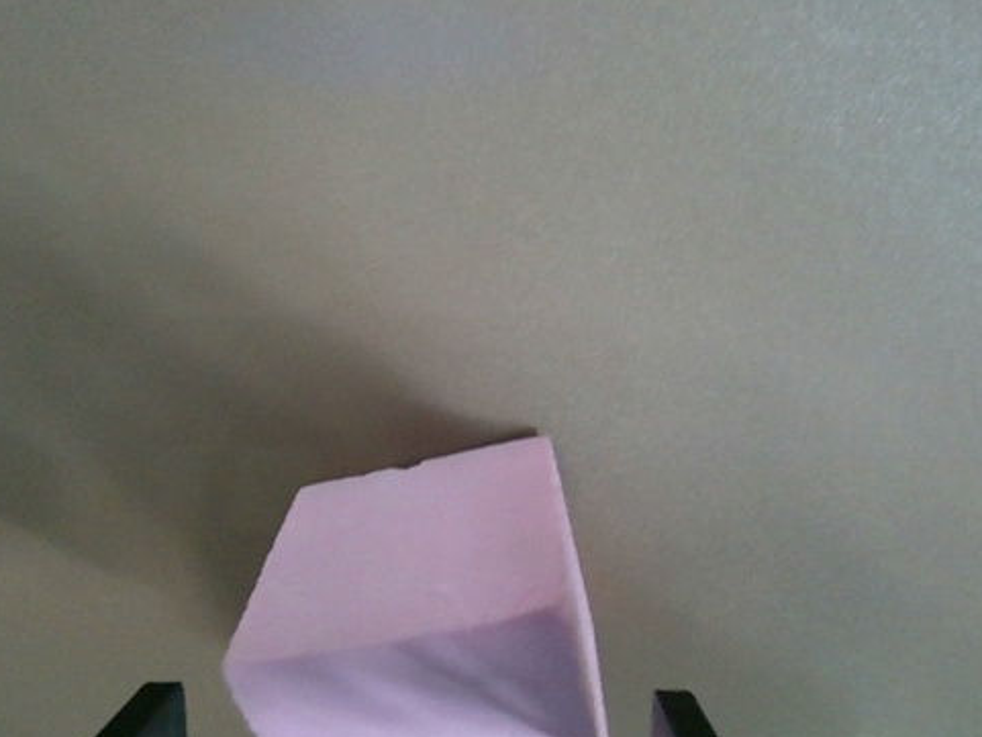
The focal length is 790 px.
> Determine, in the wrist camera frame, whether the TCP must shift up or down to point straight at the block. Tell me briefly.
The answer is up.
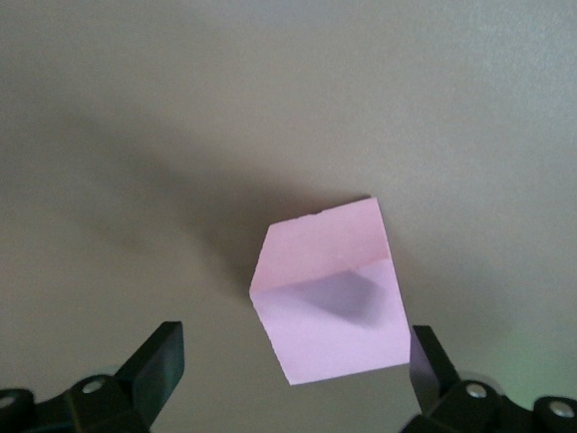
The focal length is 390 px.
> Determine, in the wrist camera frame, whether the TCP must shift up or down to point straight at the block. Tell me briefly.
The answer is up.
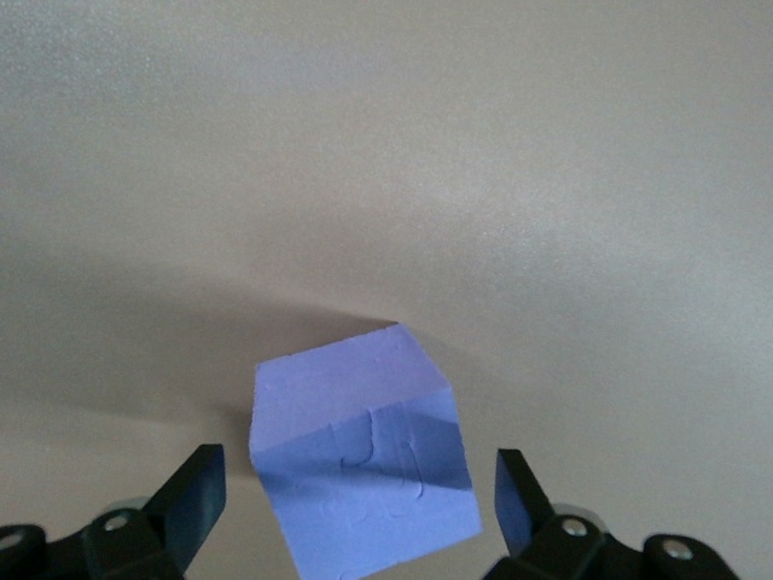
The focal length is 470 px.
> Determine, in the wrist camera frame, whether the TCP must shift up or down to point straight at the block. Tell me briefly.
The answer is up.
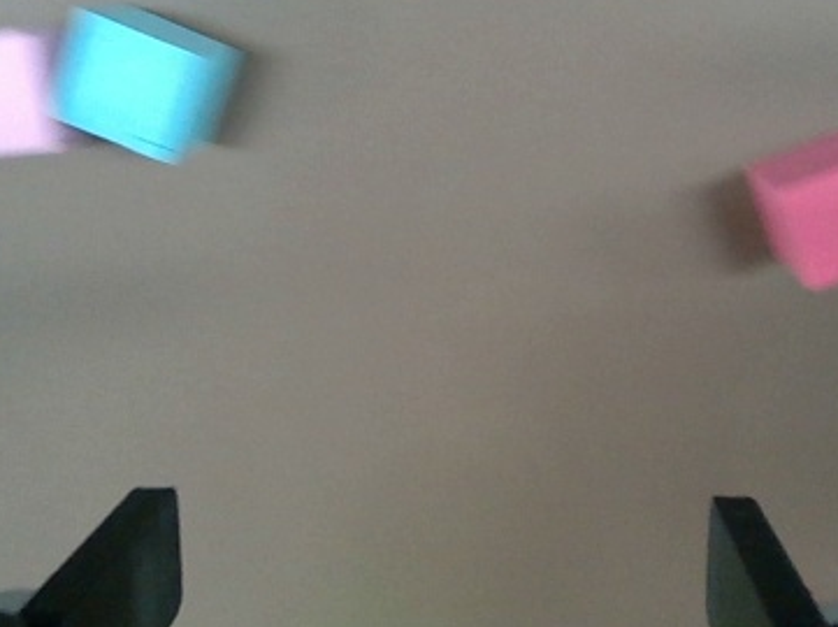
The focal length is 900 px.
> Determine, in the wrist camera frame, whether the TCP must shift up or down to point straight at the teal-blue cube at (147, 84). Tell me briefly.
The answer is up.
